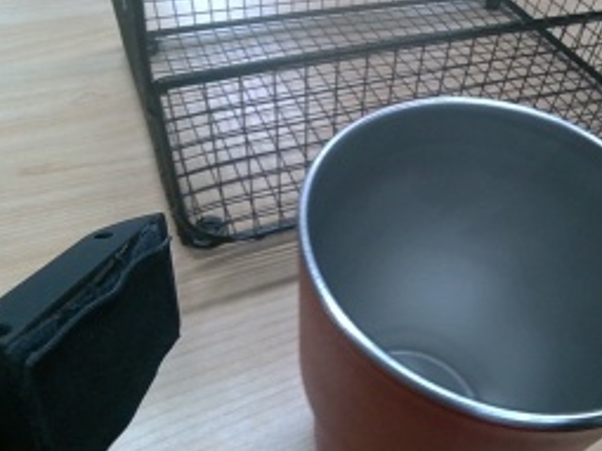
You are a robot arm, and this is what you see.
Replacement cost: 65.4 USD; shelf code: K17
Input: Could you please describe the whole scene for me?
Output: A reddish-orange tumbler with a grey metallic interior stands on a light wood-grain surface. Behind it is a black wire mesh basket or rack, and a black gripper finger reaches in from the lower left.
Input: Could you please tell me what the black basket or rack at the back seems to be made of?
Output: It seems to be made of black metal wire mesh.
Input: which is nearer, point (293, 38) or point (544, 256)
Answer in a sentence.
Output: When point (293, 38) and point (544, 256) are compared by distance to the camera, the closer is point (544, 256).
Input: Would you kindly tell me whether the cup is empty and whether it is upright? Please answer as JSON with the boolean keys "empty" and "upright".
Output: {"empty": true, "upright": true}
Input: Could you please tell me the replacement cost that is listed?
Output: The listed replacement cost is 65.4 USD.
